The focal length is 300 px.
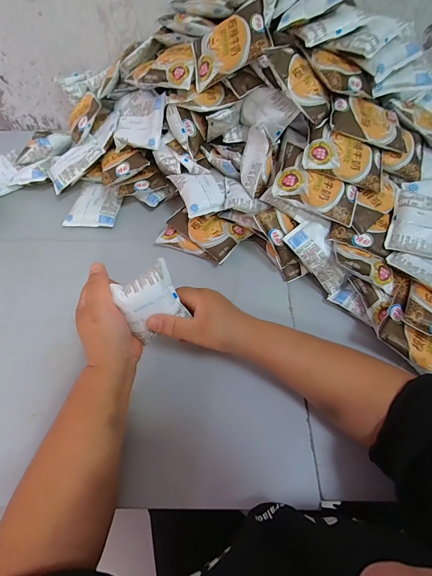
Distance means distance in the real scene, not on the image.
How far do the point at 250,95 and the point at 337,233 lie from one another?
0.901 feet

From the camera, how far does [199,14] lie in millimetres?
506

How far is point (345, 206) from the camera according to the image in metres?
0.44

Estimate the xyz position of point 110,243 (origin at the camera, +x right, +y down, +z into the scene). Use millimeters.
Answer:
(-193, -81, 543)

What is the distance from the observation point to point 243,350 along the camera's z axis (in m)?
0.35

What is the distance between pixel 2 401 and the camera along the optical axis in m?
0.39

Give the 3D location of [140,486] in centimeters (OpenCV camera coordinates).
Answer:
(-8.5, 22.4, 33.5)

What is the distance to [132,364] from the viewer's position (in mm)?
354

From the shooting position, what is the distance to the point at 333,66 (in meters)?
0.43

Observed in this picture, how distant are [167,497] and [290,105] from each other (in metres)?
0.55

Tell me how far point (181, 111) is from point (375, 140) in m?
0.31

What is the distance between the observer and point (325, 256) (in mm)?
452

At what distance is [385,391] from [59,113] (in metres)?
0.91

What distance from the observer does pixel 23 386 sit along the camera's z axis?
1.325 ft

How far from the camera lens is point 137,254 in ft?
1.74

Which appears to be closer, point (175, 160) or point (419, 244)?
point (419, 244)

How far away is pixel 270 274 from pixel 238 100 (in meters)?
0.29

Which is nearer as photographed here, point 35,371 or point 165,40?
point 35,371

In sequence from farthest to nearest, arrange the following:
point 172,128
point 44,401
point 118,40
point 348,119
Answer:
point 118,40
point 172,128
point 348,119
point 44,401

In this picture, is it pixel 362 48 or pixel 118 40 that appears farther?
pixel 118 40

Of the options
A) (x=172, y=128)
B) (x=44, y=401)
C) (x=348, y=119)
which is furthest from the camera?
(x=172, y=128)

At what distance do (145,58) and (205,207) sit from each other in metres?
0.34

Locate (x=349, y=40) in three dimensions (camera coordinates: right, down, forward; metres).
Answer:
(0.194, -0.361, 0.432)
